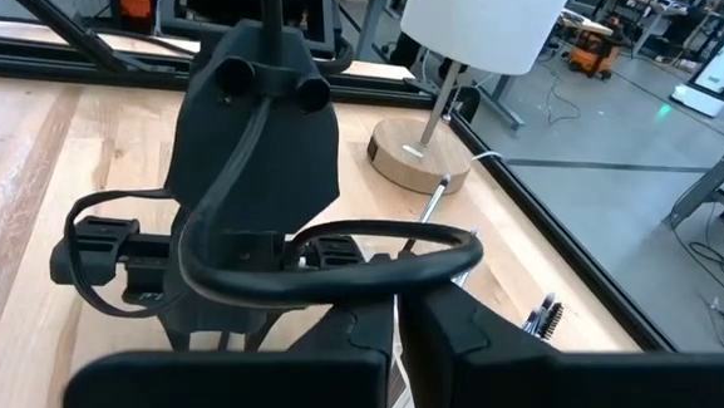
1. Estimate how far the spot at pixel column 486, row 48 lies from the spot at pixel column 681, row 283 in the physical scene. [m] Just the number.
2.19
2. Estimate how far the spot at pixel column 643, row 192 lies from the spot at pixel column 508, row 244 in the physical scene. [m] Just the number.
2.69
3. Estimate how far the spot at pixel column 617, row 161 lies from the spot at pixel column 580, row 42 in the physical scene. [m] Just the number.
1.82
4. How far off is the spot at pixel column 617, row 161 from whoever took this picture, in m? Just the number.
2.92
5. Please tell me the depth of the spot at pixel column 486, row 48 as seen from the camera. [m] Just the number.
0.40
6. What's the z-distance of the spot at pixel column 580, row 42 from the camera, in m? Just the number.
4.11
